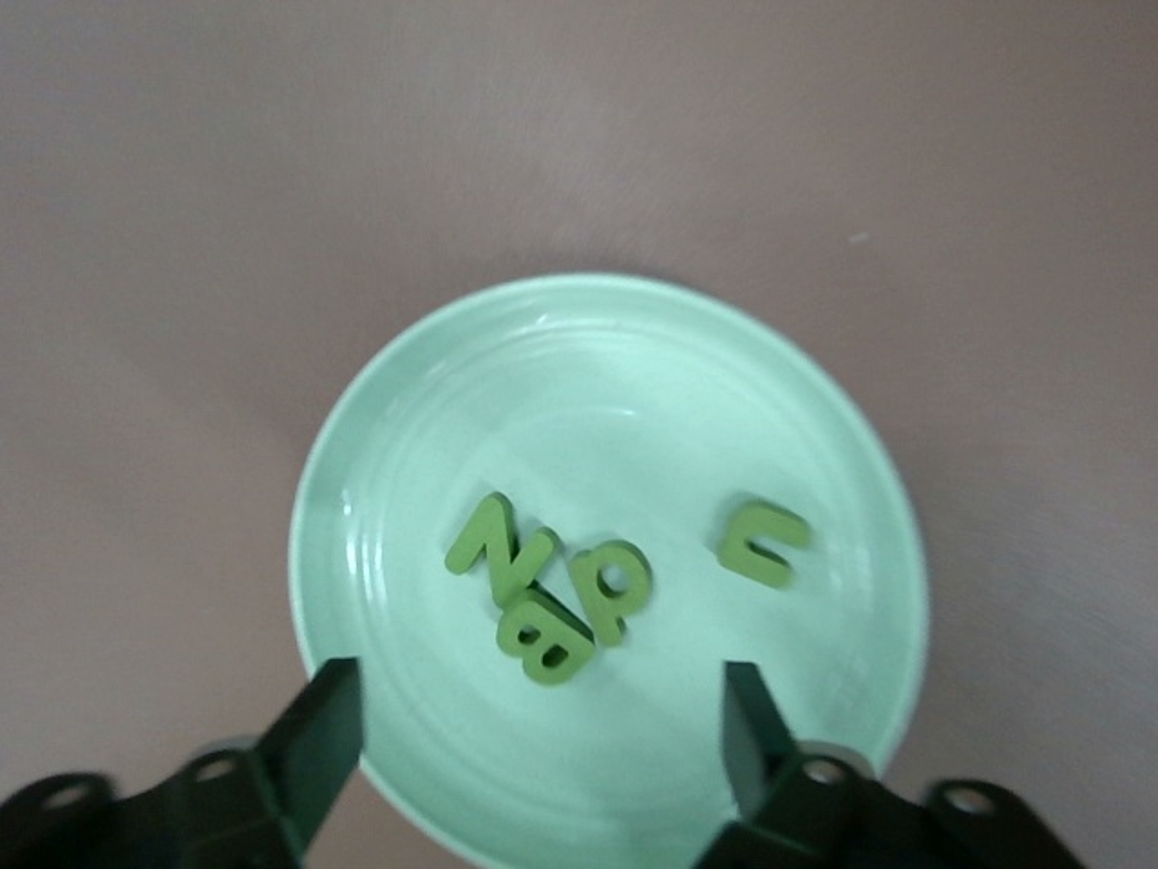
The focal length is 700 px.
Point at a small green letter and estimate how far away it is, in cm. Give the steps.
Pixel: (605, 605)
Endpoints: (584, 605), (651, 577)
Apparent size = √((651 - 584)² + (605 - 577)²) = 73 px
Real size ≈ 2.4 cm
Depth = focal length × real size / apparent size = 700 × 2.4 / 73 = 23.0 cm
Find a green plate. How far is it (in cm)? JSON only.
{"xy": [628, 408], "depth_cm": 22.7}
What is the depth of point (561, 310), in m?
0.22
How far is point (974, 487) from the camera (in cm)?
21.6
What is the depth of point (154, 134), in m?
0.25
